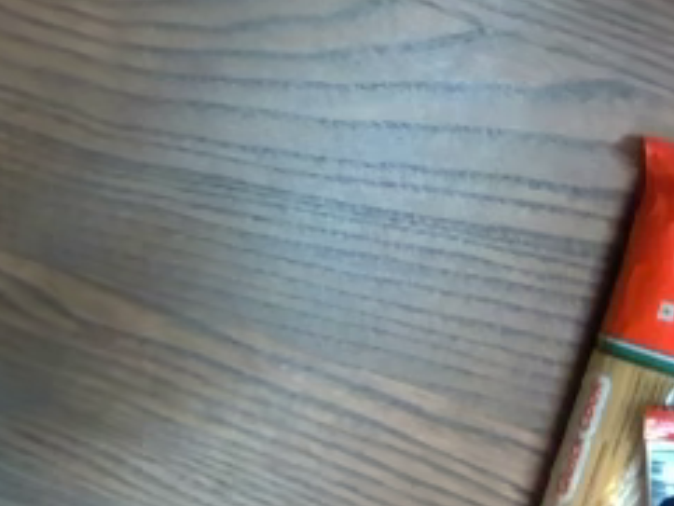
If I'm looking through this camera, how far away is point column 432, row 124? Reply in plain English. Its depth is about 31.0 centimeters.
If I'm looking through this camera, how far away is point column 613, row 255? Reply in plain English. Its depth is about 32.7 centimeters.
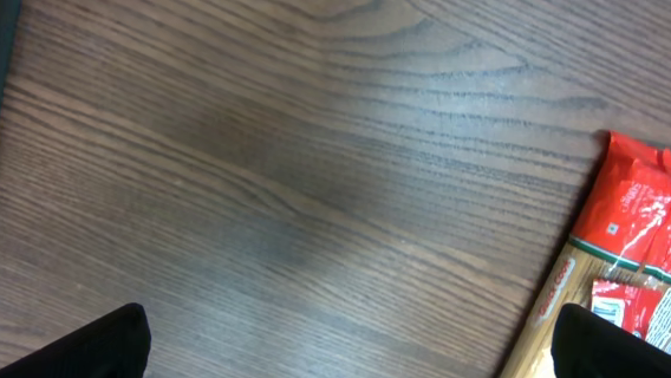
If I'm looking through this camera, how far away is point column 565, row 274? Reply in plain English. Its depth is about 22.5 centimeters.
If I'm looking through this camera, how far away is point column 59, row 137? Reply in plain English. Its depth is about 23.7 centimeters.
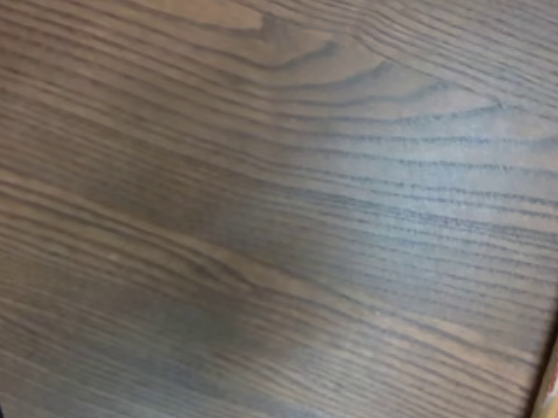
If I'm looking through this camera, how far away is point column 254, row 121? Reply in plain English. Its depth is about 29.8 centimeters.
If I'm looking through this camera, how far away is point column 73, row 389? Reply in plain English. Its depth is about 30.8 centimeters.
